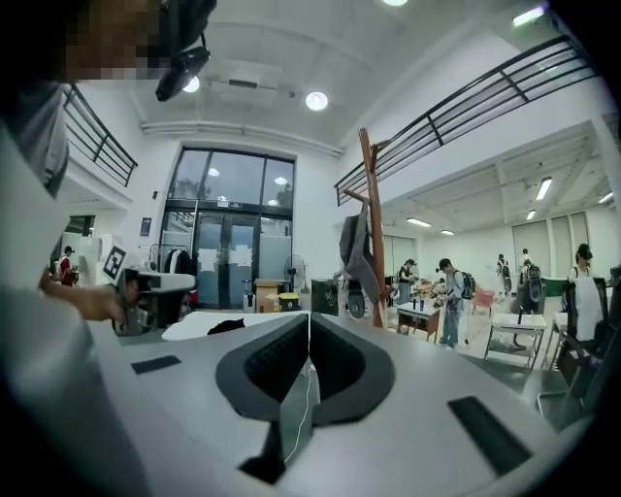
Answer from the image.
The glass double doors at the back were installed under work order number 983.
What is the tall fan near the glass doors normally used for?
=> Moving air to cool people
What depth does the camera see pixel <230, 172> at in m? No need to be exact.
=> 3.7
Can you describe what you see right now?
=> A bright, high-ceilinged white room with tall glass doors, a wooden coat stand and several people around tables on the right, seen past a dark gripper.
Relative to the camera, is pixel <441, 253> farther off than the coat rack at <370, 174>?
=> yep
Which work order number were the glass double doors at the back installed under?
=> They were installed under work order number 983.
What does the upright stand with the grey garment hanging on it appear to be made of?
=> Wood
